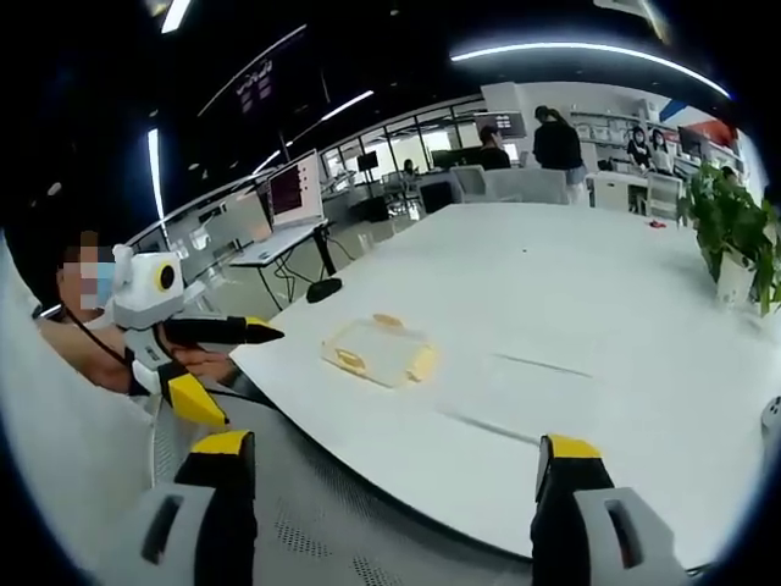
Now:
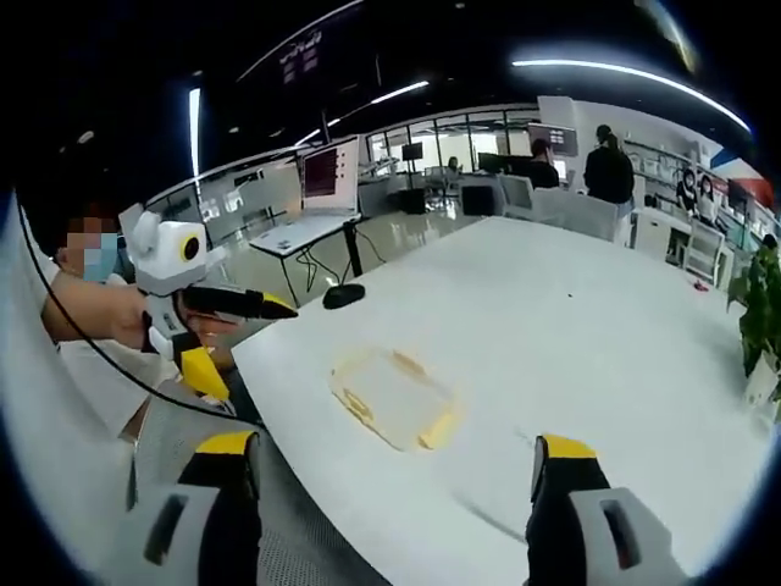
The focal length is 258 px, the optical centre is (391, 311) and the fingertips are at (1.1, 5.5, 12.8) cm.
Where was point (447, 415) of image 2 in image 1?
[428, 353]
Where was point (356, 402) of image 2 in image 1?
[349, 356]
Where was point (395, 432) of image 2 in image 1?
[386, 374]
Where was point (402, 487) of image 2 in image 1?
[399, 416]
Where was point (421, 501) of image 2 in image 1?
[418, 423]
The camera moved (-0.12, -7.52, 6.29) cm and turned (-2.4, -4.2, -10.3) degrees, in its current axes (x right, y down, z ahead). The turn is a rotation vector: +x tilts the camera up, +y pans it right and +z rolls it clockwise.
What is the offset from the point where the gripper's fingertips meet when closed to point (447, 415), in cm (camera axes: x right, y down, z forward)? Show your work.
In image 1: (428, 353)
Lens distortion: too large to triangulate
Depth ≈ 30.1 cm
Right of the camera ≈ 7.1 cm
Down from the camera ≈ 13.1 cm
Offset = (right, down, depth) - fingertips = (7.1, 13.1, 30.1) - (1.1, 5.5, 12.8) = (6.0, 7.6, 17.3) cm
Between the fingers? no
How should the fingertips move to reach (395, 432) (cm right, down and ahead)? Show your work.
In image 1: (386, 374)
Lens distortion: too large to triangulate
Depth ≈ 29.0 cm
Right of the camera ≈ 0.5 cm
Down from the camera ≈ 14.8 cm
Offset = (right, down, depth) - fingertips = (0.5, 14.8, 29.0) - (1.1, 5.5, 12.8) = (-0.6, 9.3, 16.2) cm
Between the fingers? no
